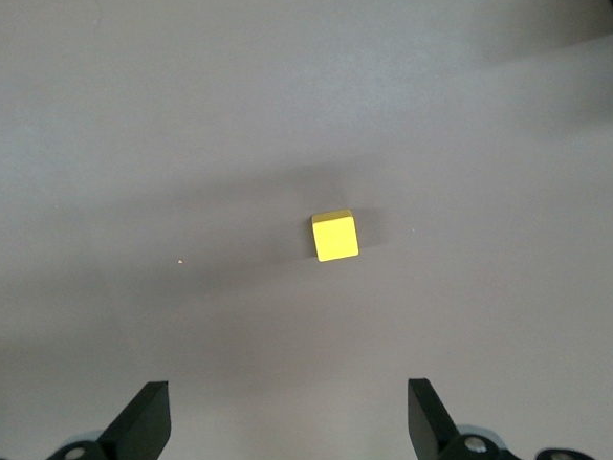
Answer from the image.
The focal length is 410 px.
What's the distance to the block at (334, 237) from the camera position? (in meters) Estimated at 0.479 m.
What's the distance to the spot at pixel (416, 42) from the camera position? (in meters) Estimated at 0.467 m.
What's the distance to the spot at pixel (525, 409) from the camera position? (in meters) Estimated at 0.589 m.
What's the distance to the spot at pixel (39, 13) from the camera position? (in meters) Estimated at 0.471 m.
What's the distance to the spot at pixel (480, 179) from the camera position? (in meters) Estimated at 0.505 m.
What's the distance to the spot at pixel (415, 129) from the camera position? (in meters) Estimated at 0.492 m.
